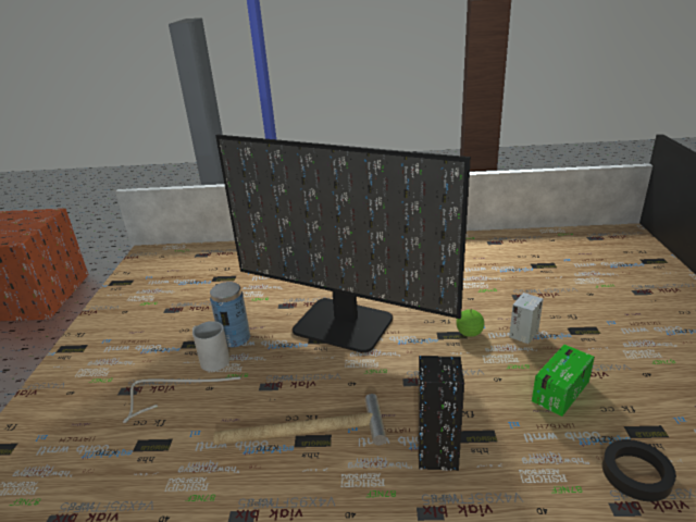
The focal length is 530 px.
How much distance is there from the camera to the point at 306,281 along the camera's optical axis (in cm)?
131.6

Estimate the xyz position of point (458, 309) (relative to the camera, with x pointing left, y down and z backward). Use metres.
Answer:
(-0.241, 0.106, -1.155)

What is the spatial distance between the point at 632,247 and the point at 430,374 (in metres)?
1.062

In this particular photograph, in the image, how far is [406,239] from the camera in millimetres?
1130

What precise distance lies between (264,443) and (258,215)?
53.6 cm

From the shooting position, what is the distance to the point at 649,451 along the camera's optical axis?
0.920 meters

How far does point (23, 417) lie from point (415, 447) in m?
0.823

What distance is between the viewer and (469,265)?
1558 mm

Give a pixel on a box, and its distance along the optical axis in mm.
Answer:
(562, 380), 1023 mm

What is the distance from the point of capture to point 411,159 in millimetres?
1038

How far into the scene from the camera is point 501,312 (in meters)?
1.344

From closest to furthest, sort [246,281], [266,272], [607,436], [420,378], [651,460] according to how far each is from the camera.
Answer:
[420,378] → [651,460] → [607,436] → [266,272] → [246,281]

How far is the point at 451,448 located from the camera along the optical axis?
2.987 feet

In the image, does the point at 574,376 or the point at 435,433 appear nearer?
the point at 435,433

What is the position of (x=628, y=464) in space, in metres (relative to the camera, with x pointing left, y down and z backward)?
(-0.492, 0.358, -0.927)

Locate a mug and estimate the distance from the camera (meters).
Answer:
(212, 347), 1.179 meters

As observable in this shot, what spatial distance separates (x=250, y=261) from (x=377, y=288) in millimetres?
358

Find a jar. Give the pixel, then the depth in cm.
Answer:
(231, 312), 122.8 cm

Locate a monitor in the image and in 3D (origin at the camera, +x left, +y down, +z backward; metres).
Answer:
(349, 228), at (-0.004, -0.072, -1.182)

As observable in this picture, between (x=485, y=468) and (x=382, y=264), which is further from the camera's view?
(x=382, y=264)

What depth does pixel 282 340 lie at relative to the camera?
4.245ft
